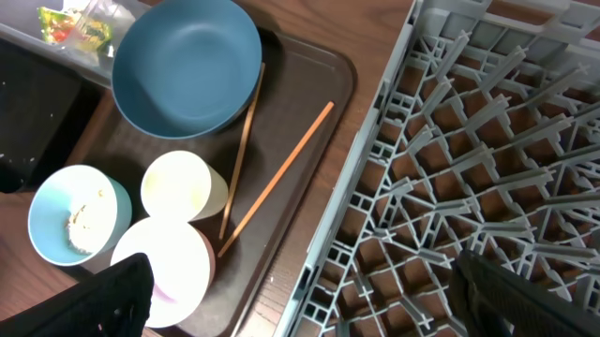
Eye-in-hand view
Sideways distance, fingertips to the light-blue bowl at (67,188)?
[A] left: 30.1 centimeters [B] right: 30.1 centimeters
-> A
how far do my fingers have to go to hit the brown tray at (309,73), each way
-> Right: 1.4 centimeters / up: 1.6 centimeters / forward: 35.6 centimeters.
Advance the TCP 20 centimeters along its approach direction: would it remain short of the light-blue bowl at (67,188)?
[A] No [B] Yes
-> B
